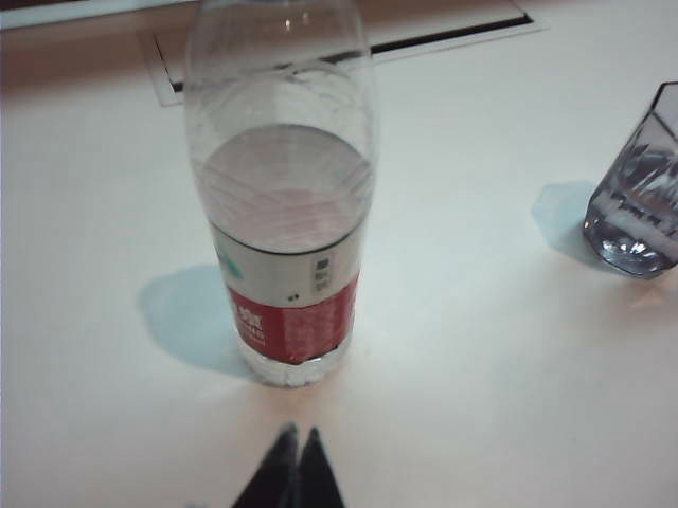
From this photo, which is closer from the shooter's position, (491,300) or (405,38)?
(491,300)

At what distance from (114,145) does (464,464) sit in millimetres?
327

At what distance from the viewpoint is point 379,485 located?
9.43 inches

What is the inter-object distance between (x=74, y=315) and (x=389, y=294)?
7.39 inches

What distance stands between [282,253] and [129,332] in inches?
6.45

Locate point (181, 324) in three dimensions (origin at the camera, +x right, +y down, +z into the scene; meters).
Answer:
(-0.098, 0.041, 0.284)

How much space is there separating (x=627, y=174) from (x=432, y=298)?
137 millimetres

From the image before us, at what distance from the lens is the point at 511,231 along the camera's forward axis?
0.342m

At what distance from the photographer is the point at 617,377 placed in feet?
0.922

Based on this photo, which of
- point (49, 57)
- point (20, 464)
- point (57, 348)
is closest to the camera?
point (20, 464)

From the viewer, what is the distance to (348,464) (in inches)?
9.62

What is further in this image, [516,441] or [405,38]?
[405,38]

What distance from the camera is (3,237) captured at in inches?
12.30

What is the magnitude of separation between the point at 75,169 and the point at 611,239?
1.231ft

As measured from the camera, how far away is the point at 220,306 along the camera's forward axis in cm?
29.2

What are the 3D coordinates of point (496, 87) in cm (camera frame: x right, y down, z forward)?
(13.6, -15.4, 44.2)

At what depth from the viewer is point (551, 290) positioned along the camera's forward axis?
31.4 centimetres

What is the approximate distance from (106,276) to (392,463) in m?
0.203

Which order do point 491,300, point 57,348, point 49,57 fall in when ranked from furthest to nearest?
1. point 49,57
2. point 491,300
3. point 57,348

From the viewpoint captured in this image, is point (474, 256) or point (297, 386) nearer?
point (297, 386)

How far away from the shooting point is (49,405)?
0.826ft

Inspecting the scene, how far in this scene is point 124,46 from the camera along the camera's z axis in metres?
0.442

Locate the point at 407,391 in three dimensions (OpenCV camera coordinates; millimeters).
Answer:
(33, 76, 269)
